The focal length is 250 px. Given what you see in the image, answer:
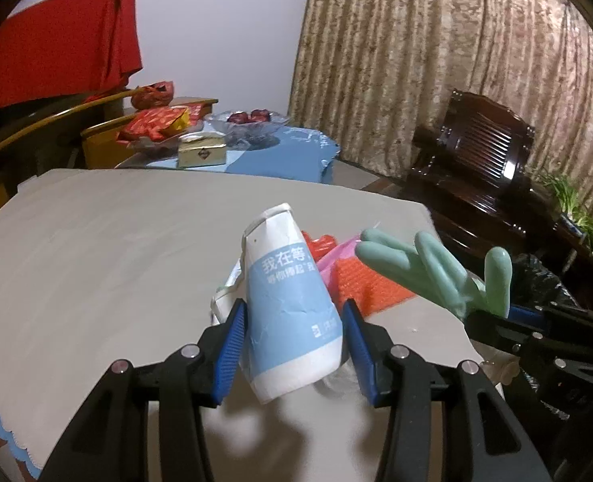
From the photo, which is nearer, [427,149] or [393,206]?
[393,206]

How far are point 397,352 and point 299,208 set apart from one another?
377 mm

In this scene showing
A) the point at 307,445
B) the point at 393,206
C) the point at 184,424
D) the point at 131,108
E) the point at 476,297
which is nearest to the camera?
the point at 184,424

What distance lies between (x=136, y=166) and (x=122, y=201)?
7.83 inches

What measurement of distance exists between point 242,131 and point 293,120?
6.750 feet

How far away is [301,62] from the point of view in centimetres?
206.9

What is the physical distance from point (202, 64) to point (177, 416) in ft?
6.756

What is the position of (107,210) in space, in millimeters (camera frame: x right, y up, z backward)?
(-368, 62, -376)

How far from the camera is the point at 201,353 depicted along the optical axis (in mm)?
71

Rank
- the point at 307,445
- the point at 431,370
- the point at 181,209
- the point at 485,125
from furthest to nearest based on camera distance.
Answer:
the point at 485,125 > the point at 181,209 > the point at 307,445 > the point at 431,370

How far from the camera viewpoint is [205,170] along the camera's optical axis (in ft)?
1.772

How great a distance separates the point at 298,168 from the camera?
1.987ft

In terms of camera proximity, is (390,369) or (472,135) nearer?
(390,369)

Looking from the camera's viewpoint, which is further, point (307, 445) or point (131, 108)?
point (131, 108)

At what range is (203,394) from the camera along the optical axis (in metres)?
0.058

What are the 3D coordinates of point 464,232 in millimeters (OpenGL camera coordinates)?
(901, 52, -1102)

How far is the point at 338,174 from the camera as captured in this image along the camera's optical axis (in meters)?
1.979

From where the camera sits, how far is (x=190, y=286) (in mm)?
272

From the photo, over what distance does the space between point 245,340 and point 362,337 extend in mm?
52

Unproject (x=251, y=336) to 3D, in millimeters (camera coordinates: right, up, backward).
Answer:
(-19, -41, -99)

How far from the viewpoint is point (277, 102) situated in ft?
7.364

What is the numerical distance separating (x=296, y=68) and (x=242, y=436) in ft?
9.158

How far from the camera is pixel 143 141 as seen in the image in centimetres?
49.8
